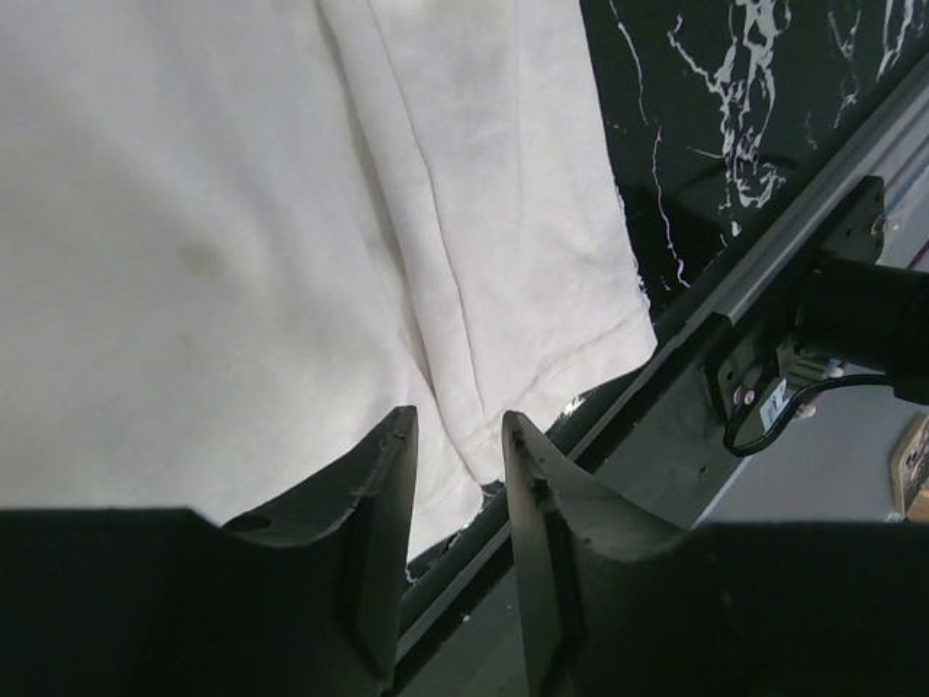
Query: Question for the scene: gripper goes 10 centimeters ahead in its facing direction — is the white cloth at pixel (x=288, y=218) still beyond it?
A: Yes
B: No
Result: B
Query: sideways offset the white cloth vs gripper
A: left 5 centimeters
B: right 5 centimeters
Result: A
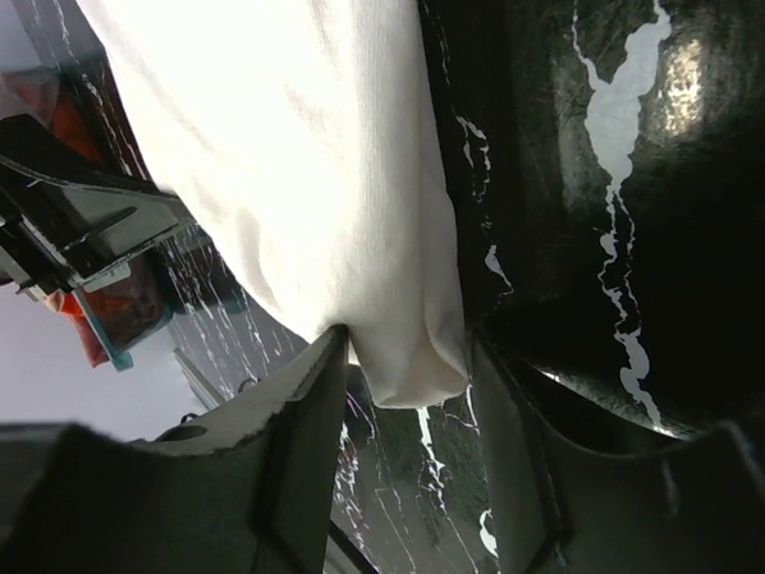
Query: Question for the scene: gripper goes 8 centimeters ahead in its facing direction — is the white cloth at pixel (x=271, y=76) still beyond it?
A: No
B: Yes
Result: A
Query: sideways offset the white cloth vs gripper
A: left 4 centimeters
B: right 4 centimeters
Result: A
